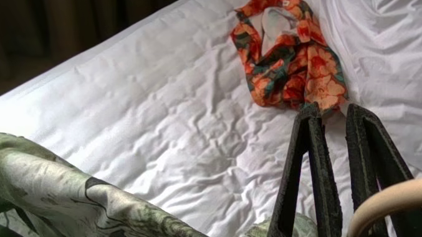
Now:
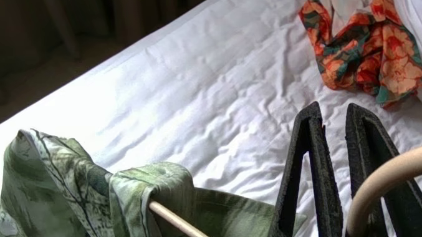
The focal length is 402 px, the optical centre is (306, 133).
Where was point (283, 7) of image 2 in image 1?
[215, 29]
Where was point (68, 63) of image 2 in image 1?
out of view
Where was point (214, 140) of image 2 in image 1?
[142, 155]
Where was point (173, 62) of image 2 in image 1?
[103, 81]
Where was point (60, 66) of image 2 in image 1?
out of view
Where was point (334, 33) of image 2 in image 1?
[263, 53]
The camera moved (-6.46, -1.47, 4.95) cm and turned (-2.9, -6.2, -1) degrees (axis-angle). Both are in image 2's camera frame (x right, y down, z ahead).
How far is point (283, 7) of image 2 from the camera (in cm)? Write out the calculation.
In image 1: (215, 29)
Lens distortion: small
With the camera's turn undone = (215, 29) rotated by (2.9, 6.2, 1) degrees = (261, 8)
Disparity in x = 261 - 283 = -22 px
Pixels from centre = 261 - 306 = -45 px
Depth = (focal length * move right - pixels from centre * move ahead) / disparity = (402 * (-6.46) - (-45) * 4.95) / (-22) = (-2596.92 - (-222.75)) / (-22) = -2374.17 / (-22) = 107.9 cm
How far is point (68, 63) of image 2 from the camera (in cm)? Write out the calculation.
In image 1: out of view, so can't triangulate
Depth: about 175.4 cm
